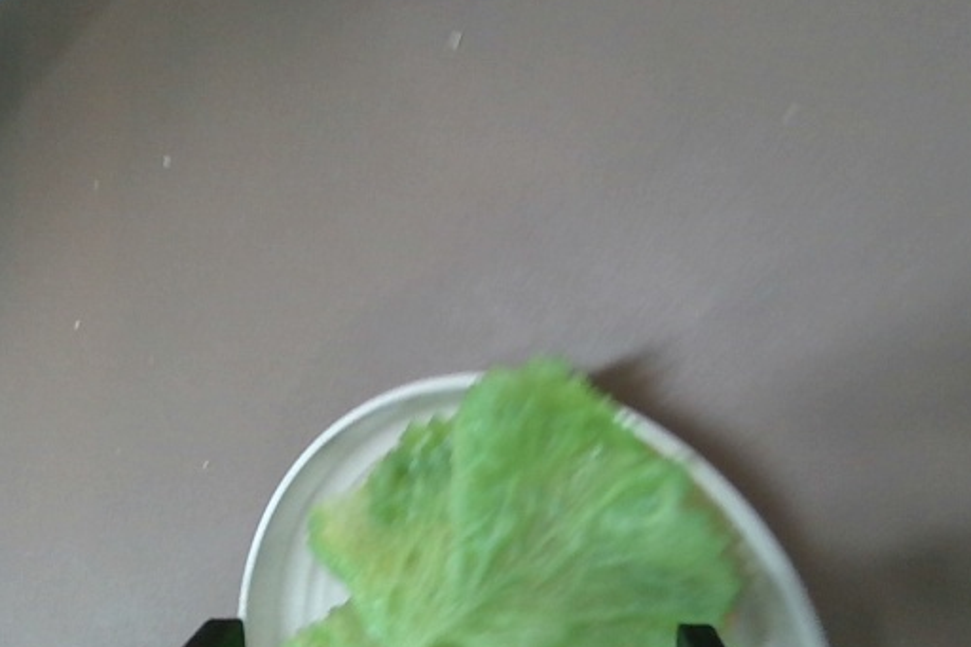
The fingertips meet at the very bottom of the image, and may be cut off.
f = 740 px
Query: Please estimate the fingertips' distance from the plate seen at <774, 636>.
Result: The gap is 3.5 inches.
